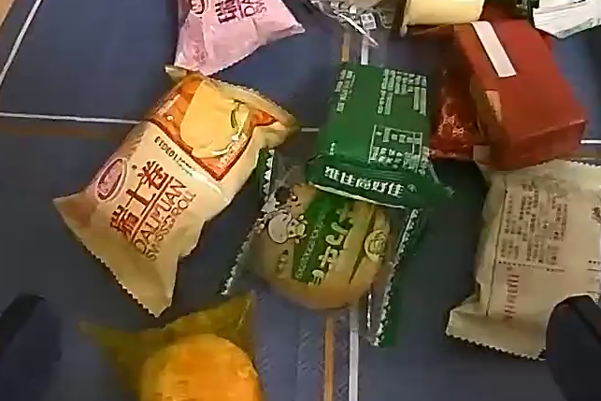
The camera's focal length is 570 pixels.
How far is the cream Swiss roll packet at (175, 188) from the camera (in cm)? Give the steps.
True size ≈ 9.6 cm
Opposite edges: (102, 265), (263, 98)
Size in pixels = √((263 - 102)² + (265 - 98)²) = 232 px
Distance = focal length × true size / size in pixels = 570 × 9.6 / 232 = 23.6 cm
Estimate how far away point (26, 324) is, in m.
0.088
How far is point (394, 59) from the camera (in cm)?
28.0
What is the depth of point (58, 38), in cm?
30.3
